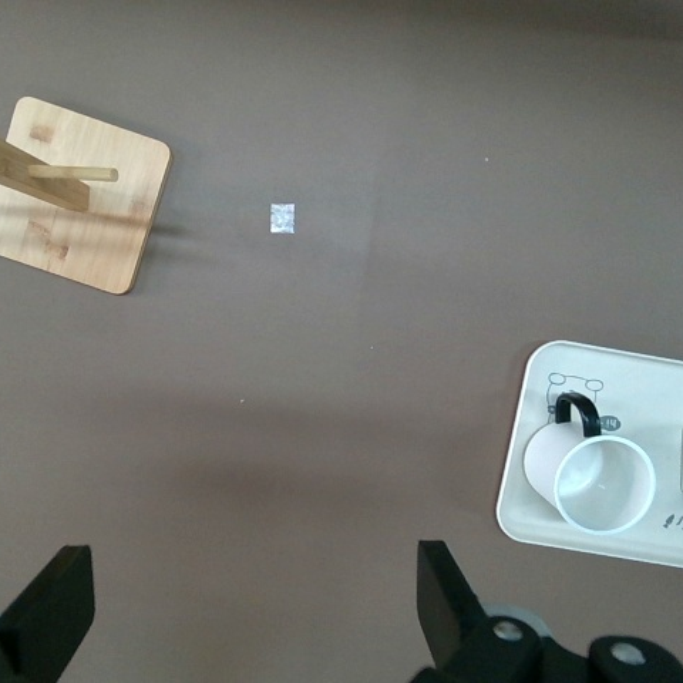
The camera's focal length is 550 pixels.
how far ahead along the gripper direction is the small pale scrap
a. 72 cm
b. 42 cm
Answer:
b
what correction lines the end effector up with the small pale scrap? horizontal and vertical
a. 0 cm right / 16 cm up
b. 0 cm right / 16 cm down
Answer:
a
